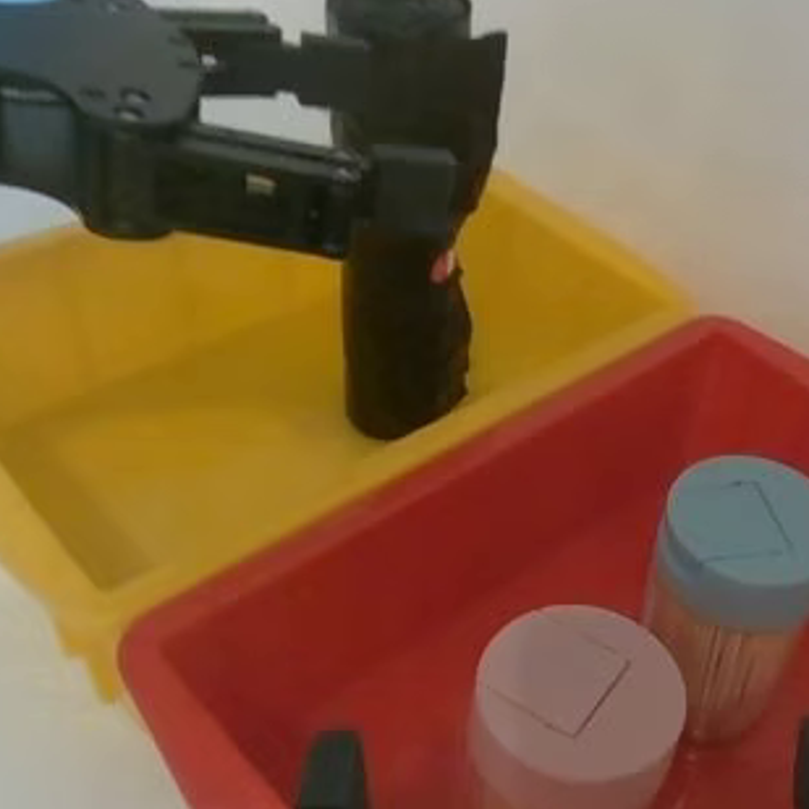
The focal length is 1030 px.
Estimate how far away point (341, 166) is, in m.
0.238
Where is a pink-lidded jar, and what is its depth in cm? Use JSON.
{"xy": [574, 723], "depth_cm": 23.8}
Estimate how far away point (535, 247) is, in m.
0.434
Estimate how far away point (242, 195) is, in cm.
23.1
